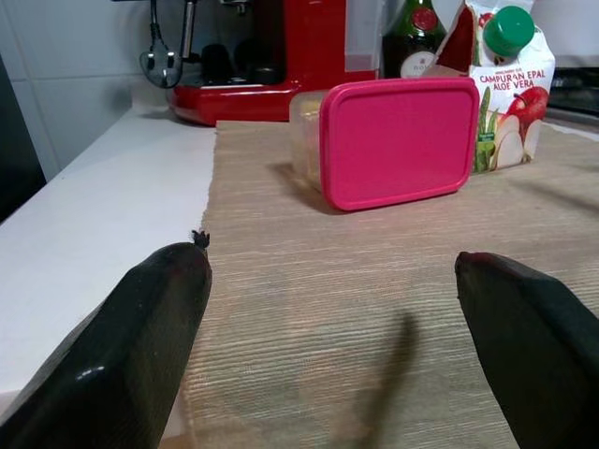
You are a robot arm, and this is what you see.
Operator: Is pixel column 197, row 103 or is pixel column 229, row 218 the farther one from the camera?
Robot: Pixel column 197, row 103.
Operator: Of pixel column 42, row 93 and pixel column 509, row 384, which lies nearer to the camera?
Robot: Pixel column 509, row 384.
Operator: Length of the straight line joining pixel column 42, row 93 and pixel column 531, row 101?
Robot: 63.2 centimeters.
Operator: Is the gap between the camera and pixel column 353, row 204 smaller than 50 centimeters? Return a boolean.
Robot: True
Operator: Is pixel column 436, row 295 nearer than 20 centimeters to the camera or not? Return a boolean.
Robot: True
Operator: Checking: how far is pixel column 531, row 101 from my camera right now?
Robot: 25.3 centimeters.
